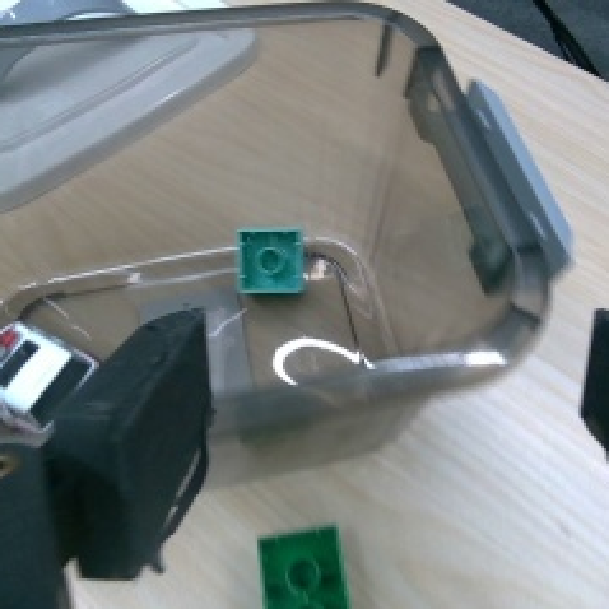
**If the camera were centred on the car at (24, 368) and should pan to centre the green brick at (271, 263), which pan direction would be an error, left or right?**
left

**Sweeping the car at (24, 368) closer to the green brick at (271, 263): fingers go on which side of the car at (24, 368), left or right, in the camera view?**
left

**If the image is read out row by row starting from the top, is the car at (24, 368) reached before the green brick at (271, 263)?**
no

